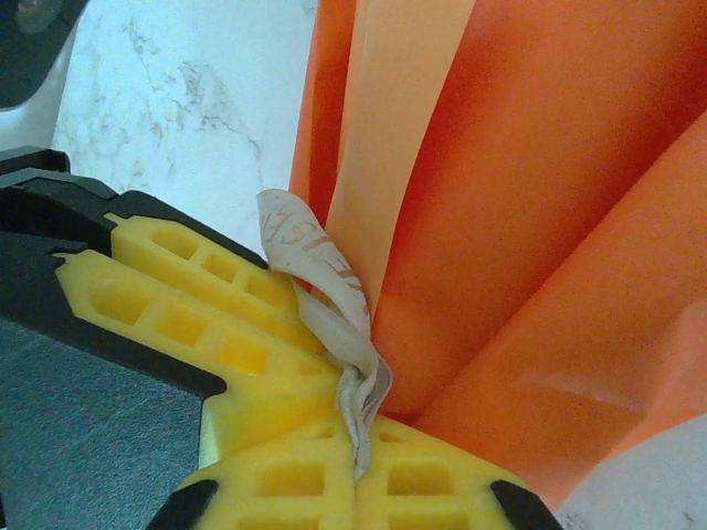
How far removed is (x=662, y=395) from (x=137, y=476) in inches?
4.28

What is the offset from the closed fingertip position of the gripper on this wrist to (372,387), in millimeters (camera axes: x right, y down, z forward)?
(3, -12, -3)

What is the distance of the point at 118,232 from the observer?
91 millimetres

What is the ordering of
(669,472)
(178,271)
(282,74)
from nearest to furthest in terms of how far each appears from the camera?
1. (178,271)
2. (669,472)
3. (282,74)

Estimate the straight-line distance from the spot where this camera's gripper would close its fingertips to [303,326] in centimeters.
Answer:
2.7

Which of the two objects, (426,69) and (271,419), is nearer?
(271,419)

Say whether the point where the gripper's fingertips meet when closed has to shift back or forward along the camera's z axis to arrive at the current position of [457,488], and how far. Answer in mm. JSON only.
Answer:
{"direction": "back", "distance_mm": 29}

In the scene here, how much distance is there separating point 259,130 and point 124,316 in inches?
7.42

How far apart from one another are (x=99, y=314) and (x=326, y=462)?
4.4 cm

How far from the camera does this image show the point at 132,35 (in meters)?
0.377

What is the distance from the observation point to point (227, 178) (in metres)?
0.262

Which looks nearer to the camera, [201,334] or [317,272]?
[201,334]

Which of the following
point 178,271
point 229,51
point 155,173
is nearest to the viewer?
point 178,271

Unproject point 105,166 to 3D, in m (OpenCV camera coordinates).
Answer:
(-0.230, -0.095, 0.401)

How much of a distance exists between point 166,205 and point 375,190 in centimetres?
5.6

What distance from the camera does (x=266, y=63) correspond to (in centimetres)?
24.3

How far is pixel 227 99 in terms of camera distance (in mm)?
268

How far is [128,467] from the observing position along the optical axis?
6.9cm

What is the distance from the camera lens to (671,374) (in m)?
0.095

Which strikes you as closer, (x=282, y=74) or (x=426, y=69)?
(x=426, y=69)

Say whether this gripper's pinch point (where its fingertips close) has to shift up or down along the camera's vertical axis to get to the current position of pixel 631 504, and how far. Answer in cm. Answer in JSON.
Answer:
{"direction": "down", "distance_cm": 2.9}

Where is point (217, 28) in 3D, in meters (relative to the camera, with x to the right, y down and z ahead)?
(-0.089, -0.157, 0.281)

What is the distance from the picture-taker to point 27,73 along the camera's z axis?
0.076m

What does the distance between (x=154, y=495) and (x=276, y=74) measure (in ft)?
0.716

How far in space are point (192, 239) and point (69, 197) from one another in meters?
0.027

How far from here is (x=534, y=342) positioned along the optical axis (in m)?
0.101

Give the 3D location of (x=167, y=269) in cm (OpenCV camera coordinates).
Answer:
(-3.9, 0.0, 9.1)
